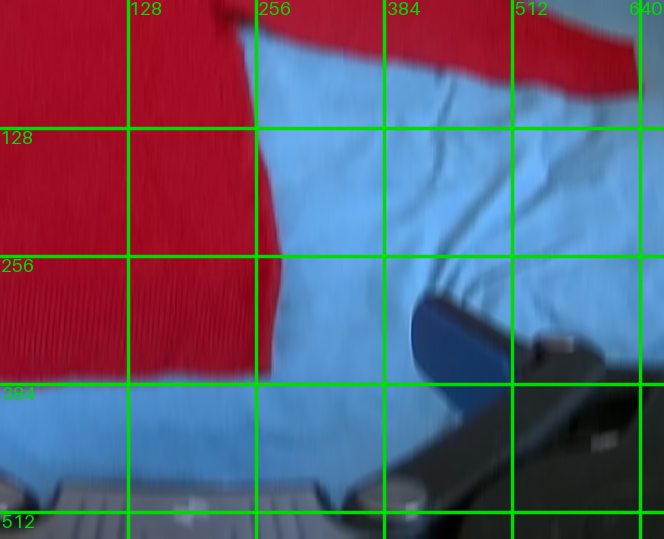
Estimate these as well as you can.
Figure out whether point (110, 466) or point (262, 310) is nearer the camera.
point (110, 466)
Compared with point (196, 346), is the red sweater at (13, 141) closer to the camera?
no
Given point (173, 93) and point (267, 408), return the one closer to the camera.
point (267, 408)
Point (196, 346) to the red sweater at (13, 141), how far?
23.6 centimetres
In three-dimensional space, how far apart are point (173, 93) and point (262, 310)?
21.9 centimetres
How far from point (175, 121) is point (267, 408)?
25.0 centimetres
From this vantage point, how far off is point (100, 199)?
47.8 centimetres
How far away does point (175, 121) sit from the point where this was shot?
52.8 centimetres
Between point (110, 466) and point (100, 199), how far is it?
20.2 centimetres
